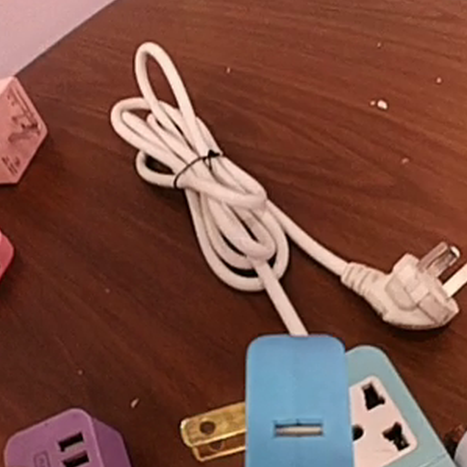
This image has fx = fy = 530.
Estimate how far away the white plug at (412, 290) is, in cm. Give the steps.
True span ~ 3.3 cm
Endpoints: (404, 255), (421, 328)
Span in the image = sqrt((421 - 404)**2 + (328 - 255)**2) = 75 px
Distance from the camera = focal length * true span / span in the image = 530 * 3.3 / 75 = 23.3 cm
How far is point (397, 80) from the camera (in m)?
0.347
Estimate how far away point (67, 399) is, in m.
0.251
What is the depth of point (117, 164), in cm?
34.5
